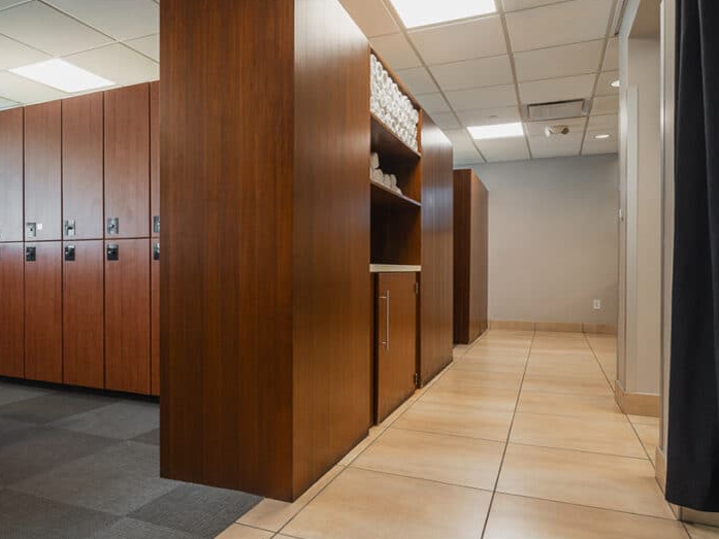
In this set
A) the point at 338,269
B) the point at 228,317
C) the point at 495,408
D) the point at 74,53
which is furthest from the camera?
the point at 74,53

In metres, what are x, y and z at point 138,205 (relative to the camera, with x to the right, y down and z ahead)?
(-1.65, -0.47, 3.69)

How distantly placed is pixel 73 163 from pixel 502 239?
23.5ft

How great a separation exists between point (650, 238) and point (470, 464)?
1931 millimetres

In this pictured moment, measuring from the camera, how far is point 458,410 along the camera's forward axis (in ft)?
11.2

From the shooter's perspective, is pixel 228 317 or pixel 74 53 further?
pixel 74 53

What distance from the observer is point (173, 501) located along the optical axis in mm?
2024

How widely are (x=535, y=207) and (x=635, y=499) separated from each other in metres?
7.47

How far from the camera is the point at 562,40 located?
4.56 m

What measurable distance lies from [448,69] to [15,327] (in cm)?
464

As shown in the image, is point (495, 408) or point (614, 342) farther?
point (614, 342)

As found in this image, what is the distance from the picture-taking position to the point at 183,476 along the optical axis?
82.2 inches

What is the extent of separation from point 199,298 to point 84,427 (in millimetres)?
1654

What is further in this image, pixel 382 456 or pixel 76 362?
pixel 76 362

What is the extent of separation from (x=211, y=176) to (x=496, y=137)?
21.1 ft

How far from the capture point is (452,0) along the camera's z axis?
3875 mm

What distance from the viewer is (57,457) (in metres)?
2.49

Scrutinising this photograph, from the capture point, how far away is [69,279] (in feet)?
12.8

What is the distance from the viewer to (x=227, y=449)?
2025 mm

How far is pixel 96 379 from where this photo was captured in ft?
12.4

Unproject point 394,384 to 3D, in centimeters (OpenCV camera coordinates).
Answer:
(22, 77, 336)

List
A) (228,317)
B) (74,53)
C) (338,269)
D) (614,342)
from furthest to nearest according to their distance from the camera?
(614,342) > (74,53) > (338,269) > (228,317)

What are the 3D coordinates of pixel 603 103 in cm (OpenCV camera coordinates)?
(285, -194, 624)
